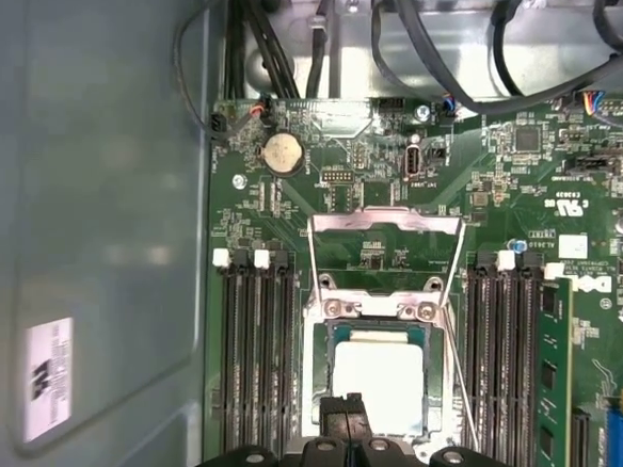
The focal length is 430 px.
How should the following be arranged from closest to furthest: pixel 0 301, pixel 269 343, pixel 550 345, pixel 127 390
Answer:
pixel 0 301 → pixel 127 390 → pixel 550 345 → pixel 269 343

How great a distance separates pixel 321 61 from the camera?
0.780ft

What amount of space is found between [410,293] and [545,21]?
16.3cm

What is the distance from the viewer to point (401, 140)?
0.22 meters

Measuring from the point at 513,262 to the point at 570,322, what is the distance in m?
0.03

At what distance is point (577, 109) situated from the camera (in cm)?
20.5

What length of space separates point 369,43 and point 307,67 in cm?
3.7

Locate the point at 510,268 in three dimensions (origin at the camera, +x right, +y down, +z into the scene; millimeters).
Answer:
(91, 16, 190)

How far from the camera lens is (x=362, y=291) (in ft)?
0.69

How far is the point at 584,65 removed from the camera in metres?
0.22

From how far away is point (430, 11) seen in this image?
0.760 feet

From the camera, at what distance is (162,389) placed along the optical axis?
183 mm

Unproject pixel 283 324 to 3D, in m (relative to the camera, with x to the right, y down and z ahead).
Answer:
(-0.014, 0.046, 0.216)

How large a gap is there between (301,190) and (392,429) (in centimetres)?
12.7

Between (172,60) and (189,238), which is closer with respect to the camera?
(172,60)

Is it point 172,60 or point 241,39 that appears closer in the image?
point 172,60

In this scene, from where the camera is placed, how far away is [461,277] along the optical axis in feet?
0.69
